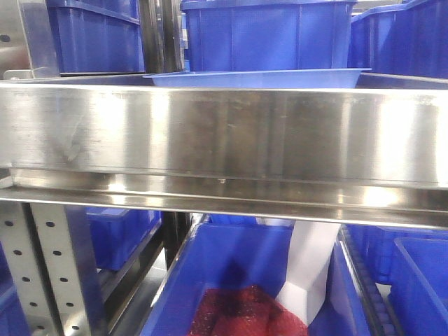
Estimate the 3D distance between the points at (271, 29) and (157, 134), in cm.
53.8
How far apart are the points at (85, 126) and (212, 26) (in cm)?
53.1
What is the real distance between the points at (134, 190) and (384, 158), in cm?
20.9
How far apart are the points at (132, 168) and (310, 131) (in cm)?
14.0
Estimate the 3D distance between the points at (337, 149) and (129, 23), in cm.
90.8
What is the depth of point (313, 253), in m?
0.82
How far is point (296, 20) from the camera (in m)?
0.70
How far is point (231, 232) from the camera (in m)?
0.89
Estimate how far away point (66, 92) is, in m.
0.27
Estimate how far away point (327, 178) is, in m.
0.26
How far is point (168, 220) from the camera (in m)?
1.28
